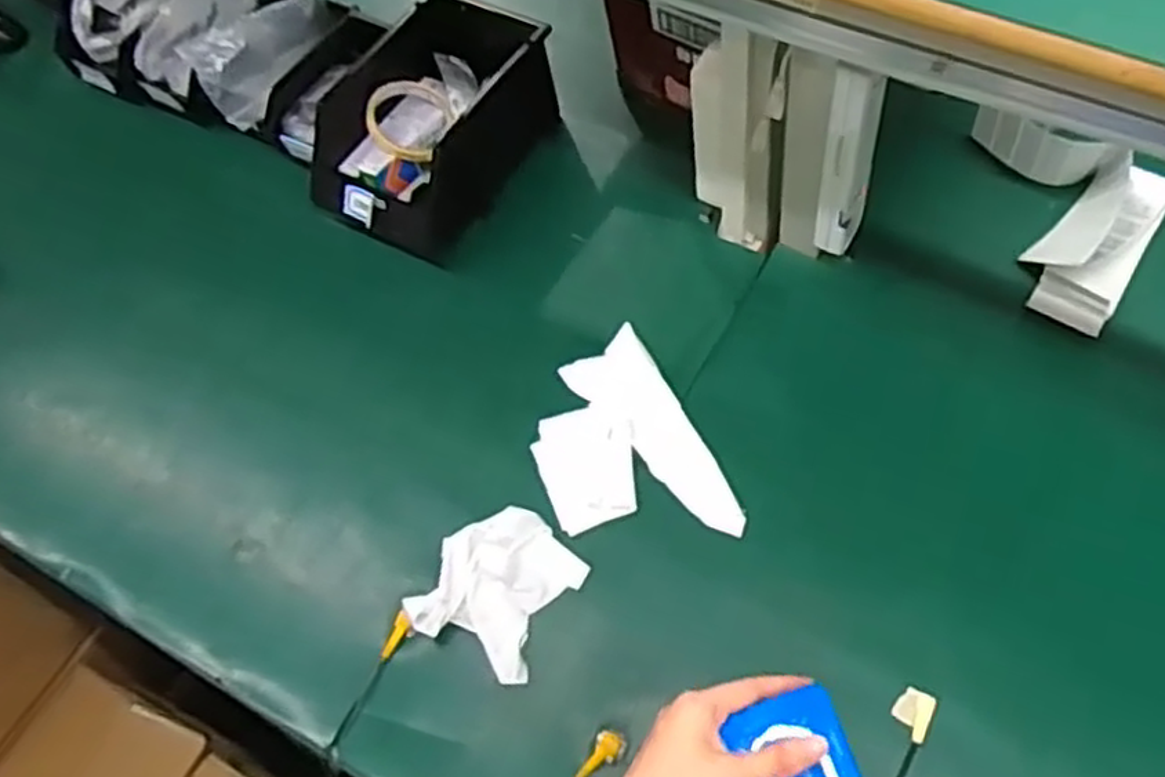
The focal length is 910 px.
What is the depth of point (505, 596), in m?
0.72
